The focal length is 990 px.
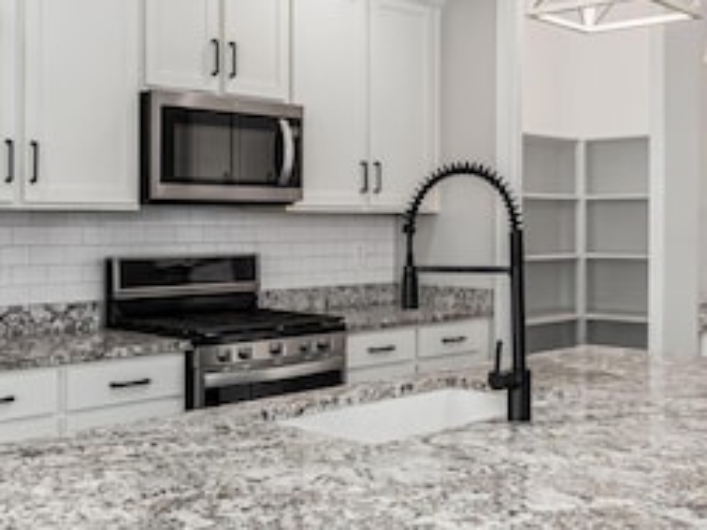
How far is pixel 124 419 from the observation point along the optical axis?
10.6ft

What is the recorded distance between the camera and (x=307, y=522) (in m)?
1.34

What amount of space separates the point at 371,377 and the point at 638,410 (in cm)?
200

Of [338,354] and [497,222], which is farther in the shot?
[497,222]

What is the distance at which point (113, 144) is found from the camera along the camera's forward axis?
3516mm

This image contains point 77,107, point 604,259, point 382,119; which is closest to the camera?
point 77,107

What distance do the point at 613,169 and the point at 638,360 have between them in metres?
3.24

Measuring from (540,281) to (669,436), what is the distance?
12.6 ft

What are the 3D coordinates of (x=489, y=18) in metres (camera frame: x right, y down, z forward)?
(0.64, -1.17, 4.68)

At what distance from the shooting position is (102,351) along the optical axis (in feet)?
10.4

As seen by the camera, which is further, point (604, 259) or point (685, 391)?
point (604, 259)

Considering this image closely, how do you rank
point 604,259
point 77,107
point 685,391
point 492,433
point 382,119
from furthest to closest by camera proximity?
point 604,259
point 382,119
point 77,107
point 685,391
point 492,433

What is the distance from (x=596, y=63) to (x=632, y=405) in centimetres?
410

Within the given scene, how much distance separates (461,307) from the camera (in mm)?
4706

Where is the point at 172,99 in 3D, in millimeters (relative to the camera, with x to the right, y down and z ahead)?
(-672, -613, 3601)

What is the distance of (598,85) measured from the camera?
5.92 m

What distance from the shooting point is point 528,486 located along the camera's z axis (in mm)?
1546

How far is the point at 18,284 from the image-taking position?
11.6ft

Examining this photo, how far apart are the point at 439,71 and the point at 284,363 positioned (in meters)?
1.93

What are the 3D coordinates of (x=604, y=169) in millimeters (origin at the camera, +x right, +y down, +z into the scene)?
(1495, -576, 5977)

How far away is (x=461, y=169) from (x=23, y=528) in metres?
3.56

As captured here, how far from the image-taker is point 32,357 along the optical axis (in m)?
3.01
